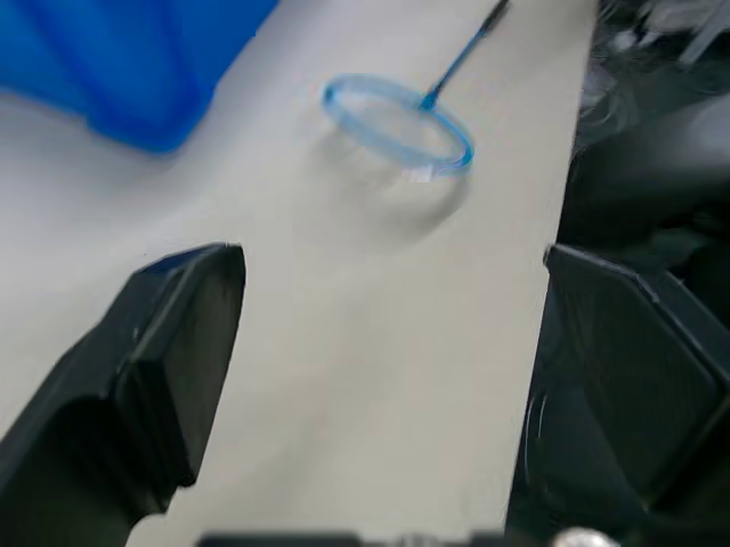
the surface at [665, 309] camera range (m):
0.06
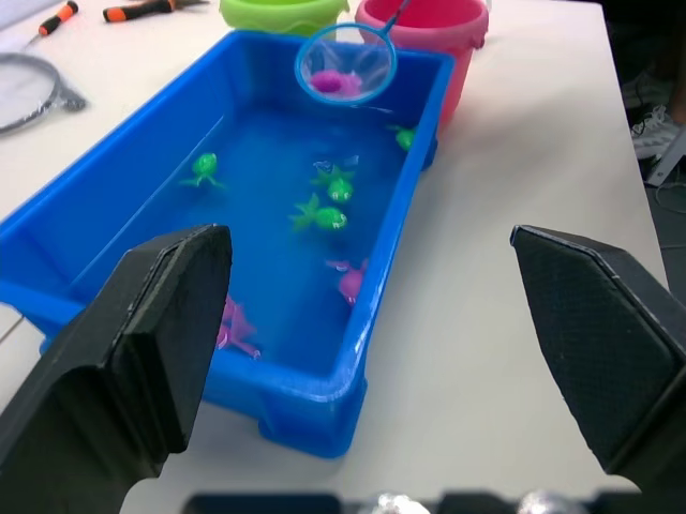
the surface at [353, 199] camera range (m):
0.29
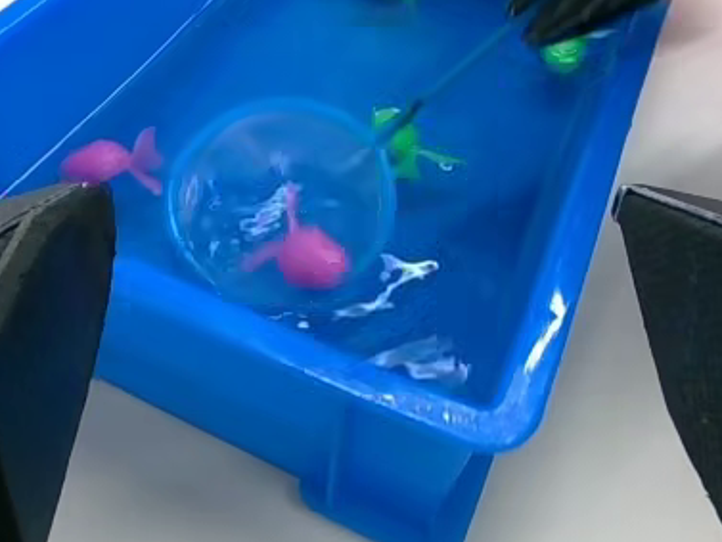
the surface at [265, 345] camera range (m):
0.16
